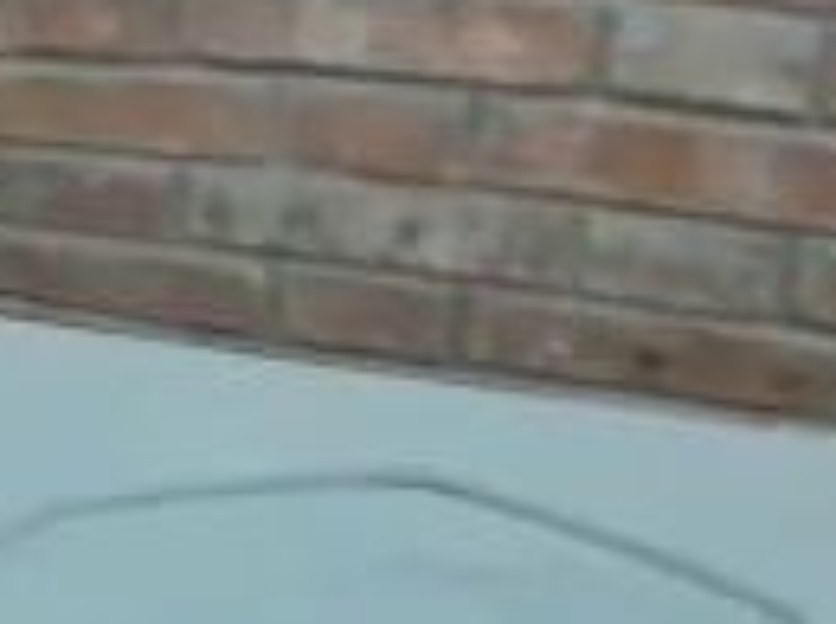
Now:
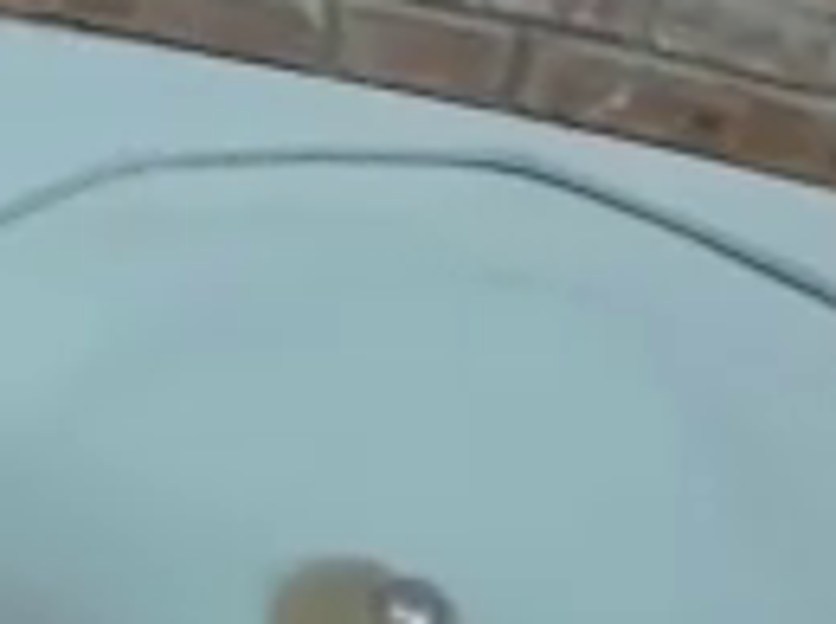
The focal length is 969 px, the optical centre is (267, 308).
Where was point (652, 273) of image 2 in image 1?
[582, 550]
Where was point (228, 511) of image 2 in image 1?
out of view
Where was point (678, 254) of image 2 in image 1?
[608, 524]
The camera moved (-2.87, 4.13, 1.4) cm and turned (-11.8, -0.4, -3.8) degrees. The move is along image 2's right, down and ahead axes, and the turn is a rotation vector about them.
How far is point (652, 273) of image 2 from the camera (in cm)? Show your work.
Same point in image 1: (582, 550)
Lens distortion: too large to triangulate
Depth by eye ≈ 37.6 cm
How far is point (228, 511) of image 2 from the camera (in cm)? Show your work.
Same point in image 1: out of view, so can't triangulate
Depth by eye ≈ 27.2 cm
